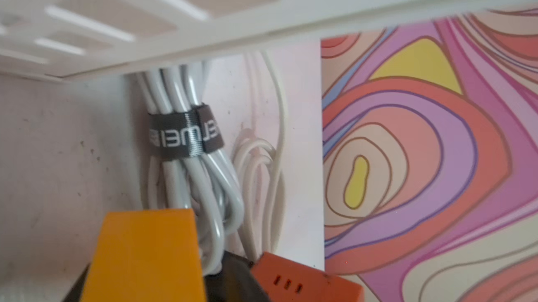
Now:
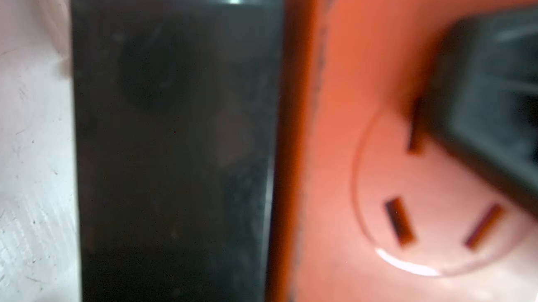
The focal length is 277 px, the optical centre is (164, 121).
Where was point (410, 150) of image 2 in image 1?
out of view
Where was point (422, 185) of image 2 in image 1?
out of view
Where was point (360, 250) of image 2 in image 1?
out of view
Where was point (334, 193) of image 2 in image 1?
out of view
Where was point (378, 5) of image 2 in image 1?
out of view
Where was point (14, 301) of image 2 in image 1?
out of view
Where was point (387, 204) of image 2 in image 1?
out of view
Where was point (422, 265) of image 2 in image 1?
out of view
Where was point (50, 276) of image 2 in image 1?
out of view
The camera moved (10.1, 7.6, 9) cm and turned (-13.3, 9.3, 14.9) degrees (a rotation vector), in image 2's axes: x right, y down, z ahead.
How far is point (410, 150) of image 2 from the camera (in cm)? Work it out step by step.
Match in image 1: out of view, so can't triangulate
Estimated depth: about 4.9 cm
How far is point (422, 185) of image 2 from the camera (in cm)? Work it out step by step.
Match in image 1: out of view, so can't triangulate
Estimated depth: about 5.0 cm
